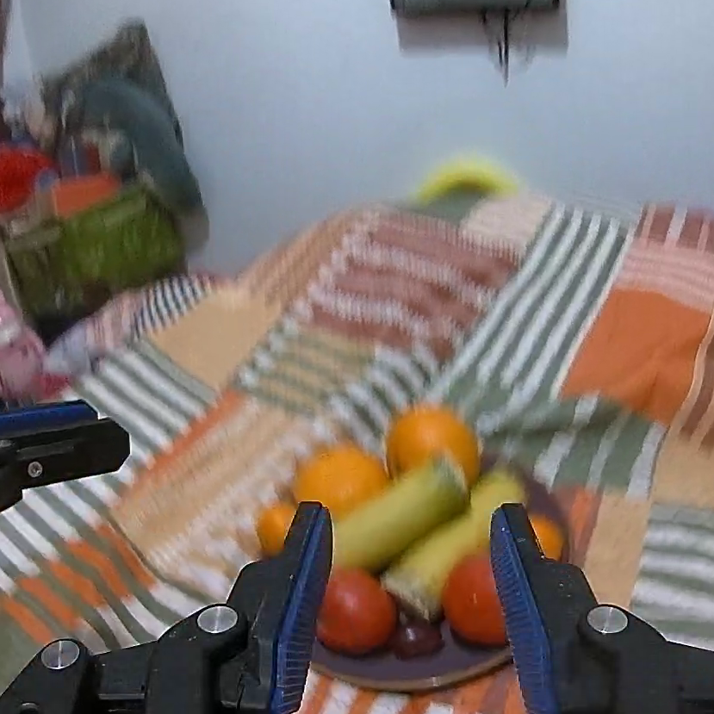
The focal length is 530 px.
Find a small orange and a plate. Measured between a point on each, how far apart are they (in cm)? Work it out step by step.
Small orange: pixel (424, 431), depth ≈ 33.7 cm
Plate: pixel (457, 661), depth ≈ 24.7 cm
Offset across the image ≈ 11.4 cm
Depth offset = 33.7 − 24.7 = 9.0 cm
Distance = √(offset across the image² + depth offset²) = √(11.4² + 9.0²) = 14.5 cm
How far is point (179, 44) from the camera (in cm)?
126.6
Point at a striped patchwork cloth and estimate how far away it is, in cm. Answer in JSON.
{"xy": [616, 358], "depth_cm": 45.4}
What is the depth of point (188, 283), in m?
0.959
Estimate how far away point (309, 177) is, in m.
1.438
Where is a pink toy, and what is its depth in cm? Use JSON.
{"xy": [13, 346], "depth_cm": 82.5}
